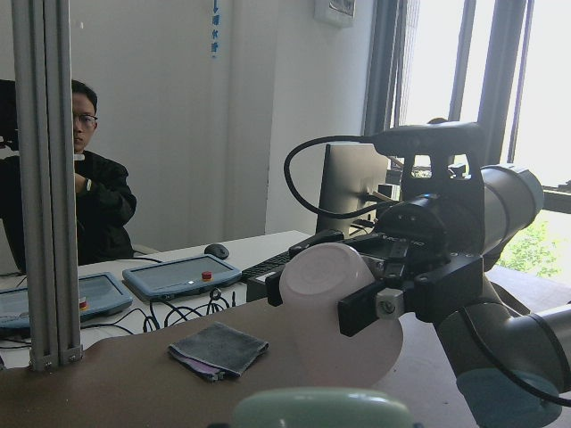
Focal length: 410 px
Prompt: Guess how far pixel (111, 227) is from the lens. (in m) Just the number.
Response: 1.682

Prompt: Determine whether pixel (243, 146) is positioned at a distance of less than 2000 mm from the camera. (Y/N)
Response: N

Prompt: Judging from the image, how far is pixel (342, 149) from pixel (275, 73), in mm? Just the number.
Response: 1610

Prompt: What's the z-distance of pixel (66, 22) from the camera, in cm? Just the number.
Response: 57.1

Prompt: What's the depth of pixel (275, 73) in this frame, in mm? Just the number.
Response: 2535

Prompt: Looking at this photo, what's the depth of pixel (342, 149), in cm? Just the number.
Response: 109.9

